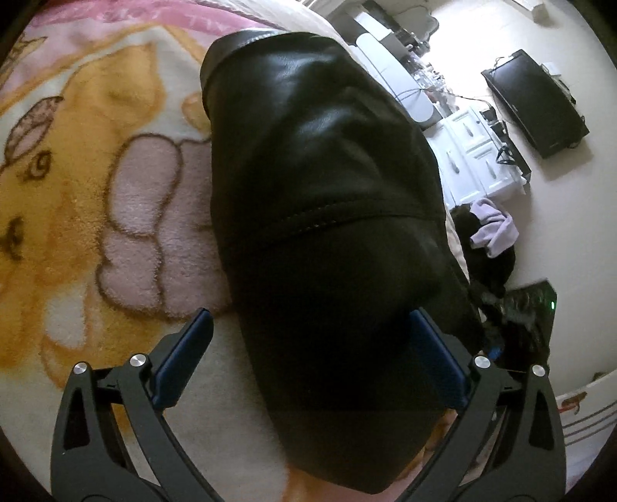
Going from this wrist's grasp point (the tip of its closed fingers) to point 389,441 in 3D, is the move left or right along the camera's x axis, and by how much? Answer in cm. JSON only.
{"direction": "right", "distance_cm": 4.0}

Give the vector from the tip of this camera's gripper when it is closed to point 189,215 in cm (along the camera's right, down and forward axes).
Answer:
(-7.6, -5.5, 0.9)

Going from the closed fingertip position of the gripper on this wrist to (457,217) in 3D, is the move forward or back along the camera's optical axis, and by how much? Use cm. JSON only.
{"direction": "forward", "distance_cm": 87.3}

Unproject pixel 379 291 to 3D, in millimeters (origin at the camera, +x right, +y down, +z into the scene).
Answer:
(30, 19, 96)

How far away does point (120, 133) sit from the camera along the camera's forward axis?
119 mm

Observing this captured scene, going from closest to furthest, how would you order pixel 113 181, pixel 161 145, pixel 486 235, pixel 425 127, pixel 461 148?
pixel 113 181, pixel 161 145, pixel 486 235, pixel 461 148, pixel 425 127

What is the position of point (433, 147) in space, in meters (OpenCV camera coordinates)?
(0.748, -0.588, 1.187)

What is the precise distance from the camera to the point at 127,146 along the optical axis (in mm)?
122

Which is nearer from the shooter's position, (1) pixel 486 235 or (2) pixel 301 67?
(2) pixel 301 67

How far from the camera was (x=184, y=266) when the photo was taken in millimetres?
127

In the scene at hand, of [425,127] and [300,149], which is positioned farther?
[425,127]

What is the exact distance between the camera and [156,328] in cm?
10.4

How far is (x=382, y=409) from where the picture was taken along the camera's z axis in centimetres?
8.6

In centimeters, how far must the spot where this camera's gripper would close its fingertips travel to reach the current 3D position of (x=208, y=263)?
6.5

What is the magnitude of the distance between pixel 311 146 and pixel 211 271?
0.301ft

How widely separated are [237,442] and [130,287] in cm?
10.7

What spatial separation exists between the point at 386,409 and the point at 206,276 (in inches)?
4.76

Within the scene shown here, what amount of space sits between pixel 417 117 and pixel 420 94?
0.583ft

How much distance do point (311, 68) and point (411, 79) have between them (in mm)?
1636

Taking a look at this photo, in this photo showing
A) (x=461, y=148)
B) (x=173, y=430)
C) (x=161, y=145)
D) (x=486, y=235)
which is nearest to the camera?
(x=173, y=430)

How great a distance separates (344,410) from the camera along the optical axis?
0.087m

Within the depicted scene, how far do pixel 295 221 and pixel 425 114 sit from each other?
58.76 inches

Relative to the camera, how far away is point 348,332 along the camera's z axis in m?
0.094

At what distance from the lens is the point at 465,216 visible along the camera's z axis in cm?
97.9

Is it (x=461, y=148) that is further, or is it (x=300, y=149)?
(x=461, y=148)

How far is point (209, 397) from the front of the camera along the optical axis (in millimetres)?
103

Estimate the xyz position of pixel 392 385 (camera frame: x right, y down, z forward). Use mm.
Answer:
(38, 63, 89)
